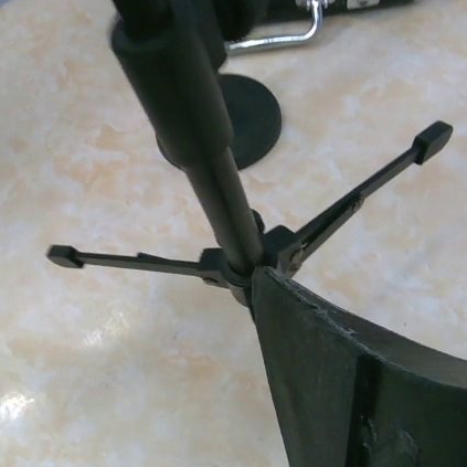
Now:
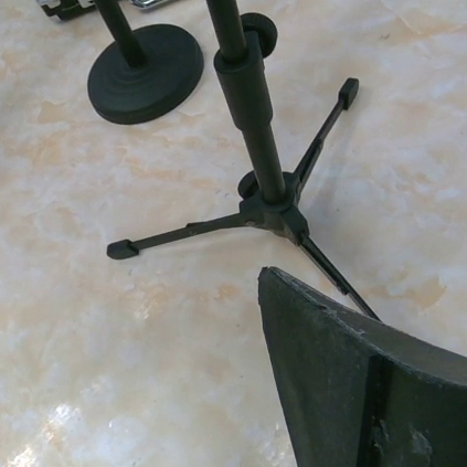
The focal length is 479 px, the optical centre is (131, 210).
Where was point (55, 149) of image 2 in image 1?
[111, 180]
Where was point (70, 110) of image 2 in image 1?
[131, 142]
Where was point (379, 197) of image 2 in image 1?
[450, 321]
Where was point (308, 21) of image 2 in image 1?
[397, 111]
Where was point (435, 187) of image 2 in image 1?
out of view
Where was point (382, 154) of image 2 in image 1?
[459, 275]
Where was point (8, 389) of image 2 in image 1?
[28, 431]
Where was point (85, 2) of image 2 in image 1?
hidden
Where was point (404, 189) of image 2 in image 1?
out of view
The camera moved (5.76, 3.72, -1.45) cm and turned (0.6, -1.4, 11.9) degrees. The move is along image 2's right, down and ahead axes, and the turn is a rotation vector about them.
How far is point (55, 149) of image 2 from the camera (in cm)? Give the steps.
In image 1: (111, 180)
Lens distortion: small
With the camera's turn undone = (111, 180) rotated by (-0.6, 1.4, -11.9) degrees = (117, 189)
Shift in x = 117 - 55 = 62 px
Pixels from centre = 117 - 131 = -14 px
Depth = (focal length * move right - pixels from centre * move ahead) / shift = (479 * 5.76 - (-14) * (-1.45)) / 62 = (2759.04 - 20.3) / 62 = 2738.74 / 62 = 44.2 cm
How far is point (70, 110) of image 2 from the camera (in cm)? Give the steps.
In image 1: (131, 142)
Lens distortion: small
With the camera's turn undone = (131, 142) rotated by (-0.6, 1.4, -11.9) degrees = (129, 147)
Shift in x = 129 - 70 = 59 px
Pixels from centre = 129 - 131 = -2 px
Depth = (focal length * move right - pixels from centre * move ahead) / shift = (479 * 5.76 - (-2) * (-1.45)) / 59 = (2759.04 - 2.9) / 59 = 2756.14 / 59 = 46.7 cm
